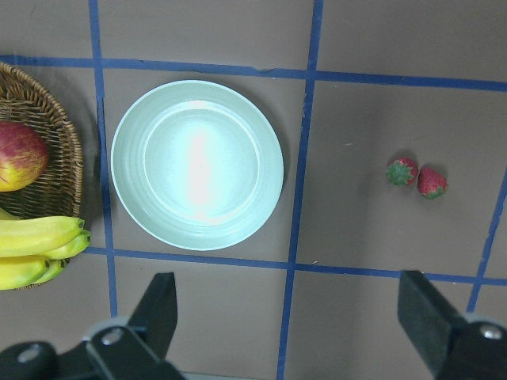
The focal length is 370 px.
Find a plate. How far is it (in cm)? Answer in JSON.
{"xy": [198, 161], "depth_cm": 43.3}
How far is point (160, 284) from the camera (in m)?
0.13
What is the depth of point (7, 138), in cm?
37.5
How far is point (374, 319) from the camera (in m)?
0.49
